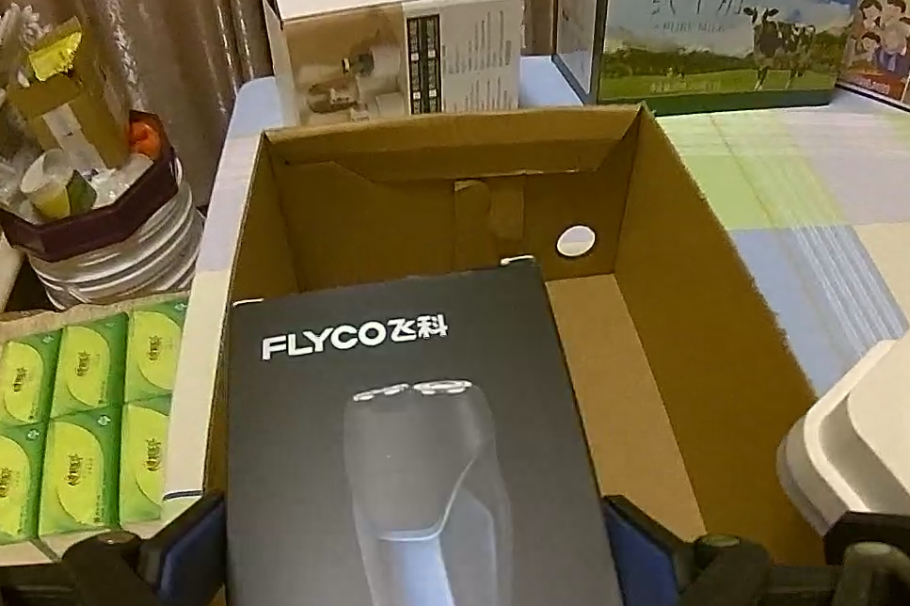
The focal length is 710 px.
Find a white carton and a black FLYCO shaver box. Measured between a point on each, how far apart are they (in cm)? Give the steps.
White carton: at (400, 30), depth ≈ 47.3 cm
Black FLYCO shaver box: at (414, 472), depth ≈ 13.6 cm
Difference across the image ≈ 24.6 cm
Depth difference = 47.3 − 13.6 = 33.7 cm
Distance = √(difference across the image² + depth difference²) = √(24.6² + 33.7²) = 41.7 cm
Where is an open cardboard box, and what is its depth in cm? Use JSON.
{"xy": [692, 265], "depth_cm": 32.0}
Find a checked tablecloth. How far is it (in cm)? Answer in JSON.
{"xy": [861, 190], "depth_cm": 50.6}
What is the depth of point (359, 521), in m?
0.131
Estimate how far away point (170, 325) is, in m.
0.686
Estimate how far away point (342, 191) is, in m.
0.382
